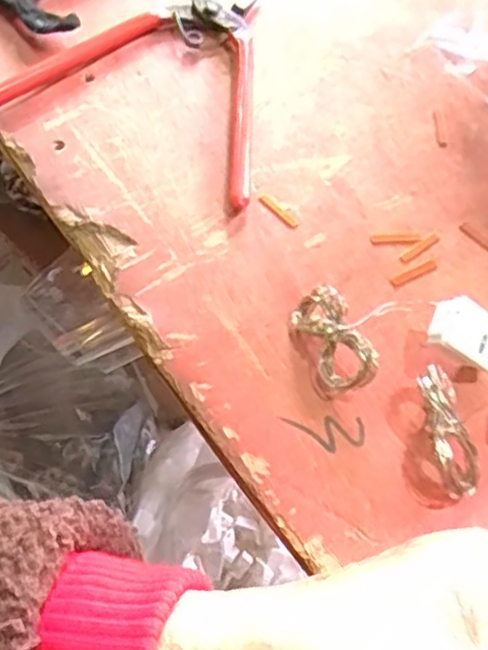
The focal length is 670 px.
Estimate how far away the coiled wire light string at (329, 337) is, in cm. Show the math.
Edge pixels: (306, 294), (362, 387)
Physical span ≈ 4.1 cm
Span in the image = √((362 - 306)² + (387 - 294)²) = 109 px
Depth = focal length · physical span / span in the image = 670 · 4.1 / 109 = 25.2 cm
